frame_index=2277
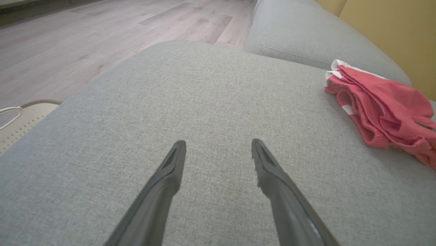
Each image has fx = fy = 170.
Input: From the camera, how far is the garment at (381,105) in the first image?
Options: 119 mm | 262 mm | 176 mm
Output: 176 mm
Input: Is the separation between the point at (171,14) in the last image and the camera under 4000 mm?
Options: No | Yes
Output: Yes
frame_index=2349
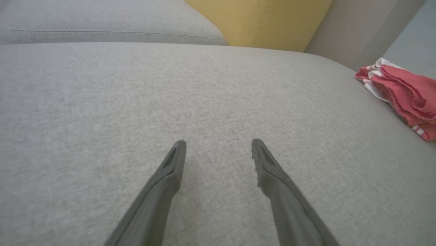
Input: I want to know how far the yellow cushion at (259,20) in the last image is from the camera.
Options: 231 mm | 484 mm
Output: 484 mm
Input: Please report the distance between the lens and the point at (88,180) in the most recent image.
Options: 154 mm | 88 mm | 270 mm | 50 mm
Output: 88 mm
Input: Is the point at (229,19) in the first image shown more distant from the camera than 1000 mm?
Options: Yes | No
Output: Yes
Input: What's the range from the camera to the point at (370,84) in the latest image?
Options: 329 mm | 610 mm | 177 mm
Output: 329 mm
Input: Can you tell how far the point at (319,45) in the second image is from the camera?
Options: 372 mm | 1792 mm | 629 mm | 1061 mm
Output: 629 mm
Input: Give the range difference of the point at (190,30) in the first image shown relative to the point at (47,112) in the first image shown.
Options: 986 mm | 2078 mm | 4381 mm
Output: 986 mm
